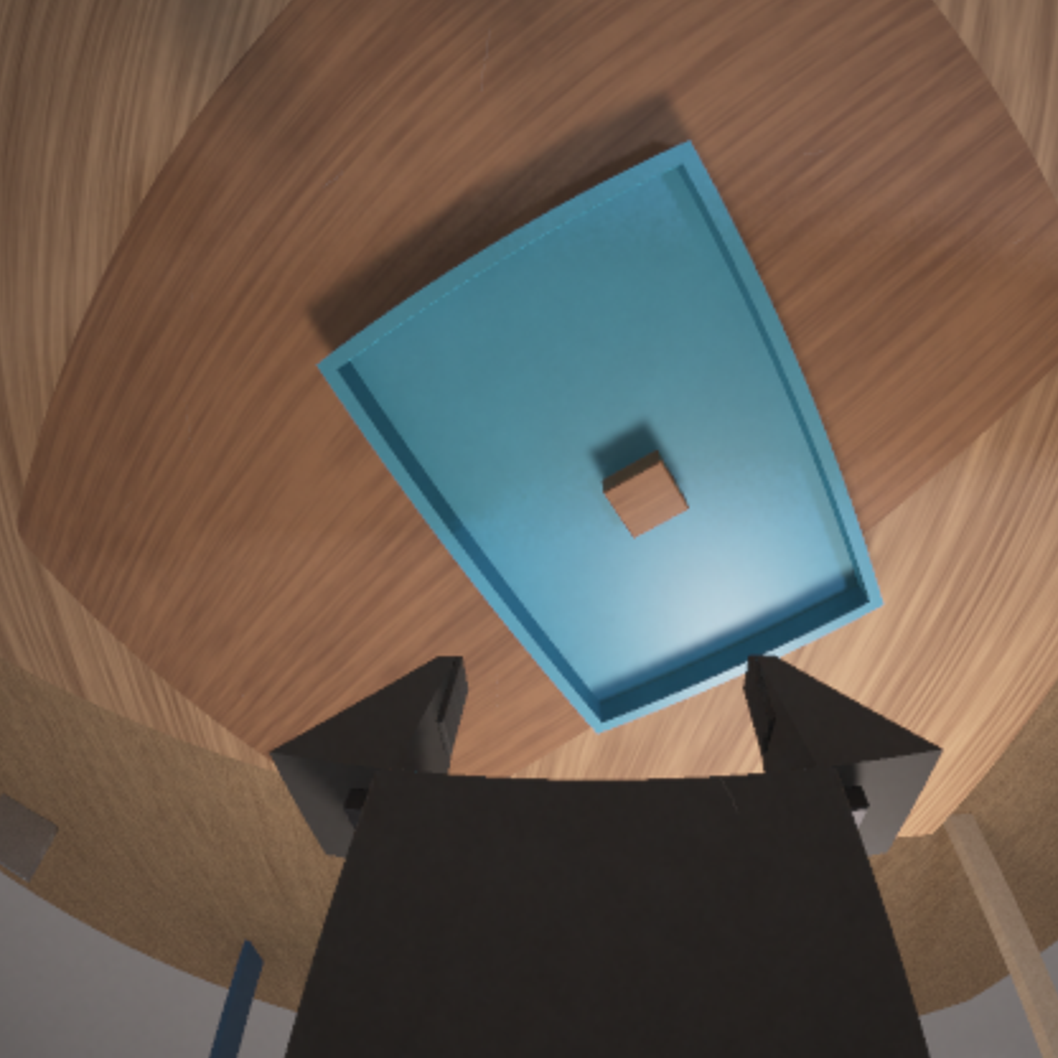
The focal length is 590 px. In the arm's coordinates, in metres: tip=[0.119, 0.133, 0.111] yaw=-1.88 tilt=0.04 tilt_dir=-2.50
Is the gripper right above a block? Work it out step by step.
Block: at (644, 494)
Going straight down, the gripper lands at: (596, 477)
Gap right in the picture ≈ 0.021 m
Gap up in the picture ≈ -0.002 m
Picture right, in the arm's axes = (cos(yaw), sin(yaw)) = (cos(-1.88), sin(-1.88)) = (-0.304, -0.953)
Picture up, in the arm's axes = (-sin(yaw), cos(yaw)) = (0.953, -0.304)
Move = gap right × picture right + gap up × picture up = 0.021 × (-0.304, -0.953) + (-0.002) × (0.953, -0.304) = (-0.008, -0.019) m
New position = tip + move = (0.119, 0.133) + (-0.008, -0.019) = (0.111, 0.114) m
Length of the move = √((-0.008)² + (-0.019)²) = 0.021 m
Lined up (within 0.02 m)? 0.021 ≥ 0.02, so no
